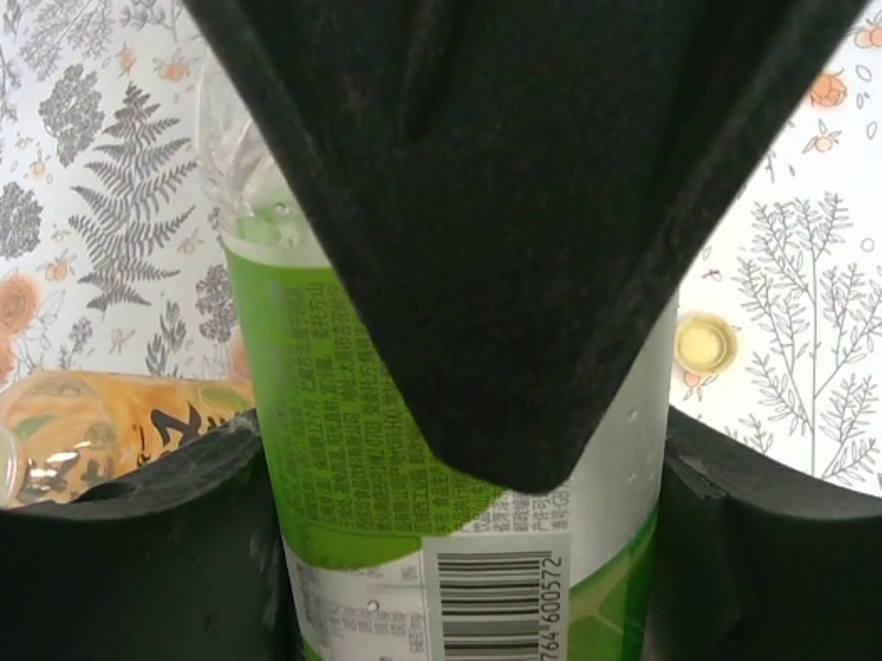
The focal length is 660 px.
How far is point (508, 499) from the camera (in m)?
0.069
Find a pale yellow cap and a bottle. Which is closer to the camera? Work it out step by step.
Pale yellow cap: pixel (705, 343), depth: about 33.0 cm
Bottle: pixel (436, 577), depth: about 7.4 cm
Comparison: 7.4 < 33.0
Closer: bottle
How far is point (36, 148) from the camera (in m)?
0.463
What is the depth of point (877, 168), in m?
0.324
